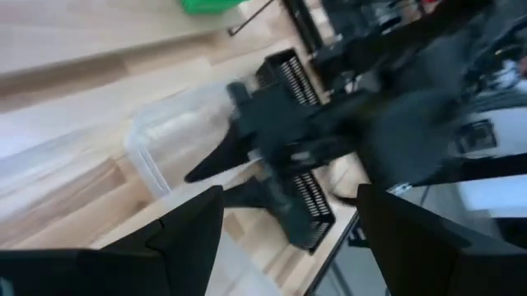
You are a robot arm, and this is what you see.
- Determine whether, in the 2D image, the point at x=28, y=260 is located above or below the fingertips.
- The point at x=28, y=260 appears below the fingertips in the 2D image.
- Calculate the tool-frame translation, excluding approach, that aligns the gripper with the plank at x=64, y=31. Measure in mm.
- Move the gripper 247 mm to the left and 82 mm up.
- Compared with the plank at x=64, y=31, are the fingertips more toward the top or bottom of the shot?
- The fingertips are nearer the bottom of the shot than the plank at x=64, y=31.
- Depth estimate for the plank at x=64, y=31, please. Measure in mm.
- Roughly 309 mm from the viewpoint.
